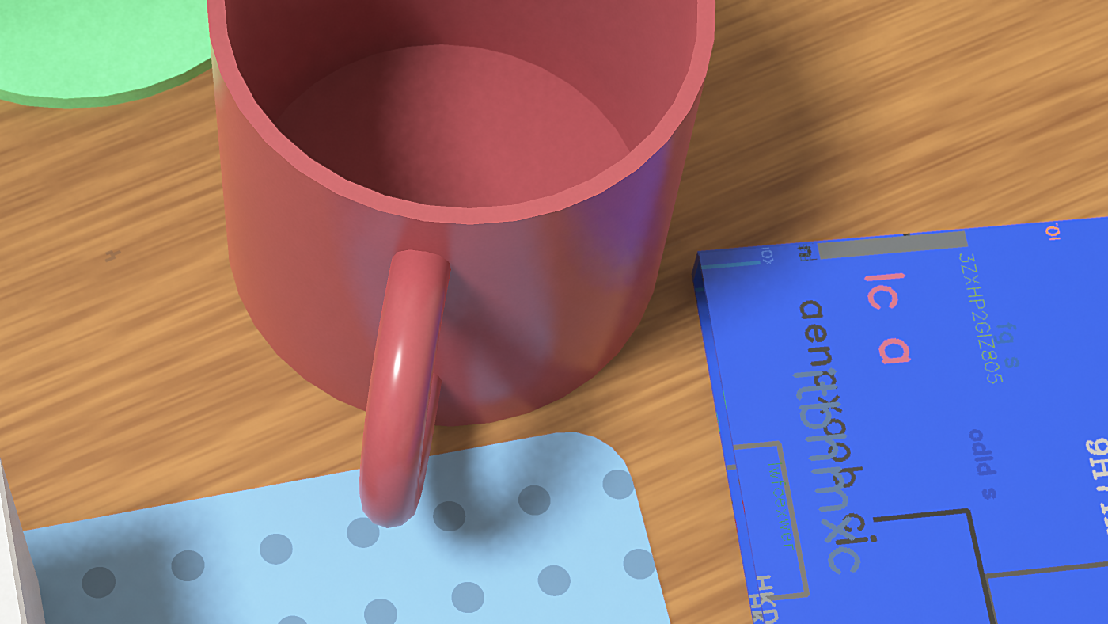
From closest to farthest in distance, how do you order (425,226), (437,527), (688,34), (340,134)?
(425,226) → (688,34) → (437,527) → (340,134)

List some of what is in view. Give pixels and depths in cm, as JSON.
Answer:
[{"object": "mug", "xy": [455, 144], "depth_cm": 50.0}]

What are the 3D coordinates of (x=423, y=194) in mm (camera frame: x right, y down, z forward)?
(-26, -23, 494)

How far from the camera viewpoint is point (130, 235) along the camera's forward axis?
491 millimetres

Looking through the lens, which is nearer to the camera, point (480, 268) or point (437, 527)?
point (480, 268)

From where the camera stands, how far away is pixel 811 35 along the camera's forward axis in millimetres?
524

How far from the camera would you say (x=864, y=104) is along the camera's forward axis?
20.35 inches

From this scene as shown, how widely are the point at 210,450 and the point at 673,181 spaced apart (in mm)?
103

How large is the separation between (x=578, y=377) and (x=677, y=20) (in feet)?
0.241

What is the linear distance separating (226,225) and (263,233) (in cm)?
3.5

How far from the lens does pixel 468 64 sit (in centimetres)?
50.9

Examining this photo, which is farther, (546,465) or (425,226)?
(546,465)

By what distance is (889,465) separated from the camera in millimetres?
469

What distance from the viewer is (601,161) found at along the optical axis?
1.643 ft

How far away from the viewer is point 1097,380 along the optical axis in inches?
18.92

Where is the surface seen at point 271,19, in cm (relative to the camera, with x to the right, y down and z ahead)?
(-5.2, -5.4, 46.7)

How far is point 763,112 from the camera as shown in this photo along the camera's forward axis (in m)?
0.514
